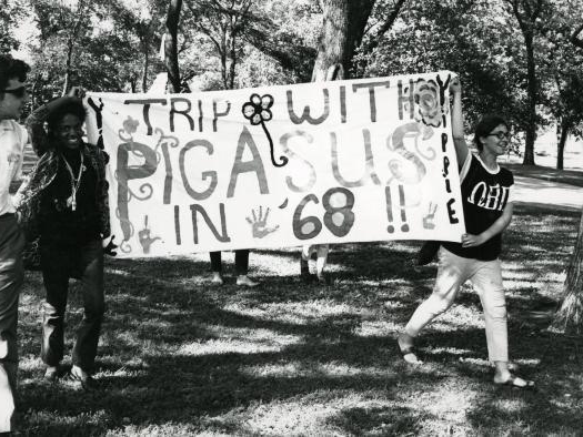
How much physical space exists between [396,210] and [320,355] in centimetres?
132

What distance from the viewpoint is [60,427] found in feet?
13.0

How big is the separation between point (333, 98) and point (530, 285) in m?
3.83

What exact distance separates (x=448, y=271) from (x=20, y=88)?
3.12 metres

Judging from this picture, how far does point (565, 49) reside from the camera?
33.9 m

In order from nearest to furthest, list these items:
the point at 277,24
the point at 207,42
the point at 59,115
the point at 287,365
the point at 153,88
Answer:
the point at 59,115 → the point at 287,365 → the point at 153,88 → the point at 277,24 → the point at 207,42

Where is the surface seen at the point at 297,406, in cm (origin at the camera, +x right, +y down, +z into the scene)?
(4, 120, 444)

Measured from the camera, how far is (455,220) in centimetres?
528

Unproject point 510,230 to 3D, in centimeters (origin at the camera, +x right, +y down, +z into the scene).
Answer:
(391, 21, 1244)

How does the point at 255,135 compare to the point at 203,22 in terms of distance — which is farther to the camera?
the point at 203,22

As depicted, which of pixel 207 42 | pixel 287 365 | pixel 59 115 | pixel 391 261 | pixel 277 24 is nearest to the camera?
pixel 59 115

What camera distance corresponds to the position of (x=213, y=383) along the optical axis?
4.81 meters

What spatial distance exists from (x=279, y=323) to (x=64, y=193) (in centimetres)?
256

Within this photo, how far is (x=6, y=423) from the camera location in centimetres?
354

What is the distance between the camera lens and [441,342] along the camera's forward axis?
585cm

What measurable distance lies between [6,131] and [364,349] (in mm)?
3194

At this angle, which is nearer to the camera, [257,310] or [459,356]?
[459,356]

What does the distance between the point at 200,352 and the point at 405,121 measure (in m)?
2.49

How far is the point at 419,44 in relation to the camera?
74.5 ft

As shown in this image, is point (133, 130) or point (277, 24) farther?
point (277, 24)

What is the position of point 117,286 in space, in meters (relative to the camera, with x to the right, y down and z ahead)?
(-1.88, 0.74, 7.48)

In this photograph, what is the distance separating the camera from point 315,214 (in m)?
5.68

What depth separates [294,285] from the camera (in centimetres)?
772
